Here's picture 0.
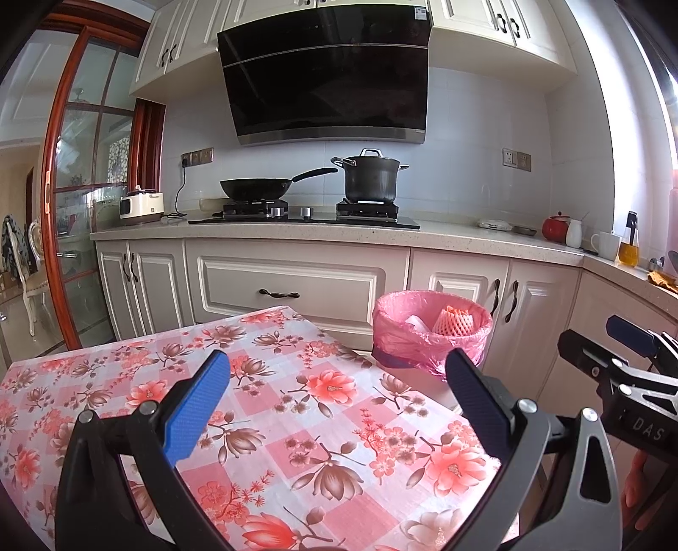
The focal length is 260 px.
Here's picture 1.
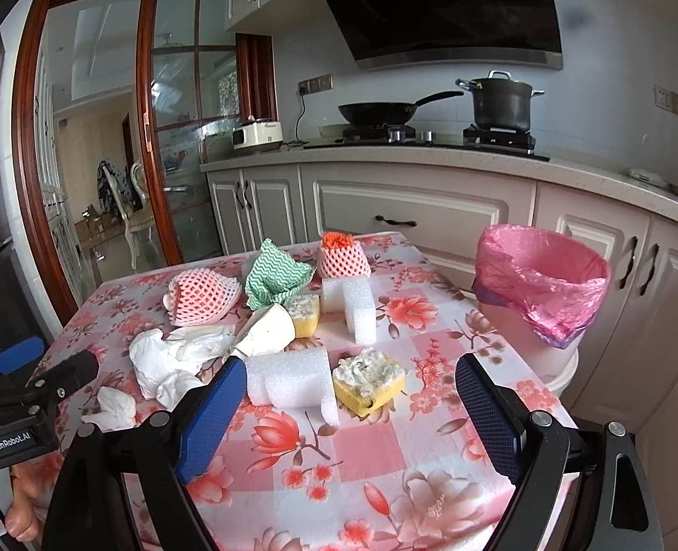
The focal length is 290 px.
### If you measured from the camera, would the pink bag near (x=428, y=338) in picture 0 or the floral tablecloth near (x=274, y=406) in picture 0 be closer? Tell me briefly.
The floral tablecloth, it seems.

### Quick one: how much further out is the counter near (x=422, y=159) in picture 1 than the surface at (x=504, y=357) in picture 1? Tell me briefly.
Roughly 350 mm farther from the camera.

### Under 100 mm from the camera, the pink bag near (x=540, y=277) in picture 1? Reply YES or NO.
NO

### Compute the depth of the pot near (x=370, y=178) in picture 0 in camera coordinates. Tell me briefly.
845 mm.

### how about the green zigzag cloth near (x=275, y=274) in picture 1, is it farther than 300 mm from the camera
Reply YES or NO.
YES

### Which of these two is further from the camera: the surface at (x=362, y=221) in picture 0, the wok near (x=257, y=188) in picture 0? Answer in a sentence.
The wok near (x=257, y=188) in picture 0 is farther.

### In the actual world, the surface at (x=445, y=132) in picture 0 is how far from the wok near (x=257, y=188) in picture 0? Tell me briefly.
Looks like 902 mm.

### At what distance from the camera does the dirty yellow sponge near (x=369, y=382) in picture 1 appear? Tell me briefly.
Maybe 266 mm.

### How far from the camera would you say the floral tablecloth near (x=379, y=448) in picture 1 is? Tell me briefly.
226 mm from the camera.

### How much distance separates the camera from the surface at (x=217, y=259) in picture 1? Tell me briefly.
Roughly 649 mm from the viewpoint.

